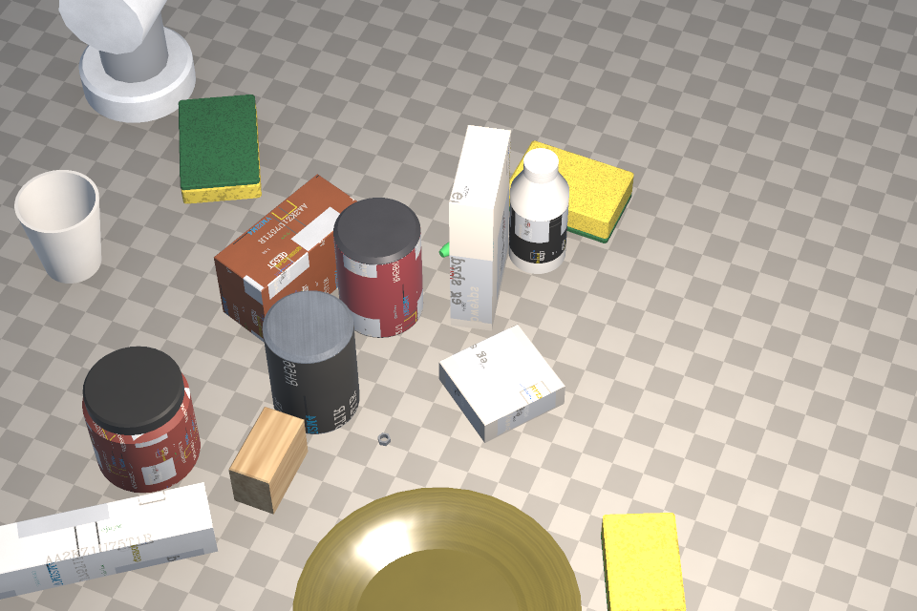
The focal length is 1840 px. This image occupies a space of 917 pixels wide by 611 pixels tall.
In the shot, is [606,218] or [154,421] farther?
[606,218]

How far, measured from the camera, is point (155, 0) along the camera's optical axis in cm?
169.1

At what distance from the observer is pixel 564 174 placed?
1692 mm

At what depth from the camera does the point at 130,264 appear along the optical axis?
167.1cm

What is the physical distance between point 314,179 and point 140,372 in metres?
0.259

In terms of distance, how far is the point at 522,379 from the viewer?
1556 mm

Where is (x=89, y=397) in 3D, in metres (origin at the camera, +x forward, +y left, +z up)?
(1.461, 0.293, -0.073)

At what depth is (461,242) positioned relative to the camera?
1.533m

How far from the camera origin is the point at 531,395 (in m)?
1.546

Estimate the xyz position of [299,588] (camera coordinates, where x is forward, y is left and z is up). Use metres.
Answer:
(1.443, 0.125, -0.222)

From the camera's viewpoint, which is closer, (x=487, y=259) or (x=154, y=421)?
(x=154, y=421)

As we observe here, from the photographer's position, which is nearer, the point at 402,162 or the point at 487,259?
the point at 487,259

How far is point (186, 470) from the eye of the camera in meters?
1.520

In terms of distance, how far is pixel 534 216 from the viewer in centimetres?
160.0

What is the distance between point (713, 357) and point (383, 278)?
29.8 cm

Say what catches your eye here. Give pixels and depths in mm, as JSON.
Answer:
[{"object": "cup", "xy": [58, 211], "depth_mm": 1659}, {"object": "box", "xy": [282, 254], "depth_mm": 1576}]

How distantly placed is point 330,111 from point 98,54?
0.232 metres

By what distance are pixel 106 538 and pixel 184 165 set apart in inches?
16.06
